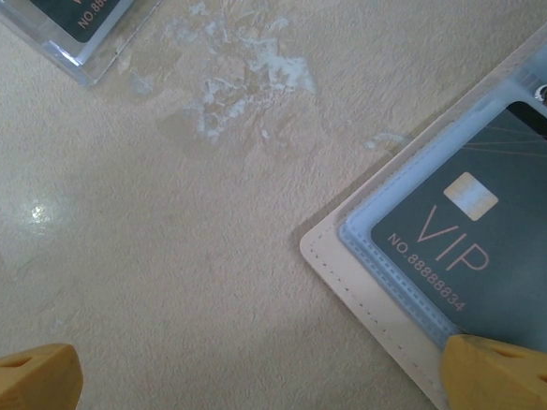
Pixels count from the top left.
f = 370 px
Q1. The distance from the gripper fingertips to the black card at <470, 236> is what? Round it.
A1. 6 centimetres

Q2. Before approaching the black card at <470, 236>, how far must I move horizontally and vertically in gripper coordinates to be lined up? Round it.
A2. 6 centimetres to the right, then 3 centimetres up

